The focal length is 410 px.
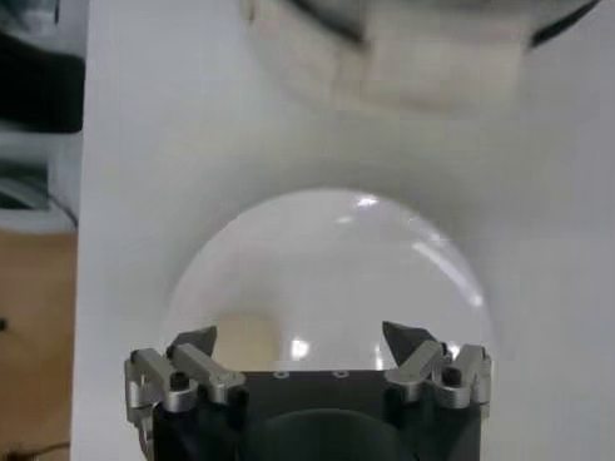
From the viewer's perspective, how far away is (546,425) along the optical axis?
429mm

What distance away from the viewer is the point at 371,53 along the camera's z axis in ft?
0.720

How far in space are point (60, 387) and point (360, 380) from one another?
3.890 ft

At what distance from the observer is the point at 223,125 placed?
398mm

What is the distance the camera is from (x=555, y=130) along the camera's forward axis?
0.433m

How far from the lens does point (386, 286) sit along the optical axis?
1.336 ft

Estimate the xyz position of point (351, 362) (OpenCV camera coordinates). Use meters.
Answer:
(0.042, 0.130, 0.405)

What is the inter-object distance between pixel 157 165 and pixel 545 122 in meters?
0.391

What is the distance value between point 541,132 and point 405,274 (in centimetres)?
20.3

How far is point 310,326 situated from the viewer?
402mm

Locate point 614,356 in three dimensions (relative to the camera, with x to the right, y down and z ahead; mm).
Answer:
(314, 129, 436)

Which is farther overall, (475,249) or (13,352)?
(13,352)

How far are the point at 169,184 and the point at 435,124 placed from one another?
268mm

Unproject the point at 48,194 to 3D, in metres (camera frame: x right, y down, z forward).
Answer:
(-0.565, -0.078, 0.863)

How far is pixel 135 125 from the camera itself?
389mm

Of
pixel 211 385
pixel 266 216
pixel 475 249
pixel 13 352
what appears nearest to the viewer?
pixel 211 385

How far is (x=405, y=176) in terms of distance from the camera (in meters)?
0.417

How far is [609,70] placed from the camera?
1.441ft

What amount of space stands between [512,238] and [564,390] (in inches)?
6.46

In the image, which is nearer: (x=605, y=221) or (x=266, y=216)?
(x=266, y=216)

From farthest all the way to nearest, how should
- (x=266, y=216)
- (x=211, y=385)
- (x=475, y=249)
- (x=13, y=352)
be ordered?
(x=13, y=352) > (x=475, y=249) > (x=266, y=216) > (x=211, y=385)

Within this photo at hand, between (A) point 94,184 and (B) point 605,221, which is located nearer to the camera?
(A) point 94,184

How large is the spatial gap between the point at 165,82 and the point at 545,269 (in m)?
0.422
